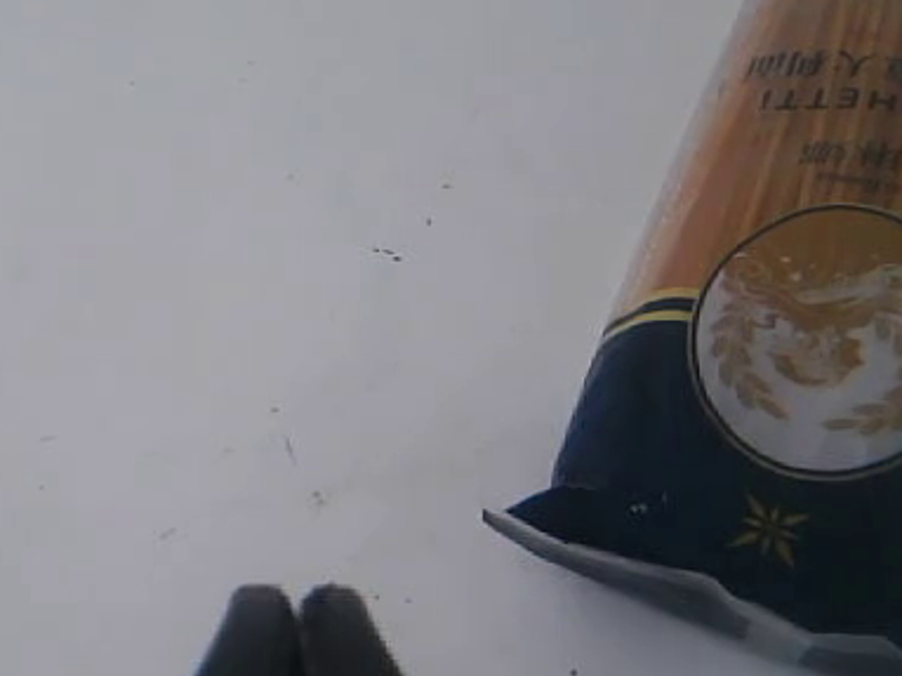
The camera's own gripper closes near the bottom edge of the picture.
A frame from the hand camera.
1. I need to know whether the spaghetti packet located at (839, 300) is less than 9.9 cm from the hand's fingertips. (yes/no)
no
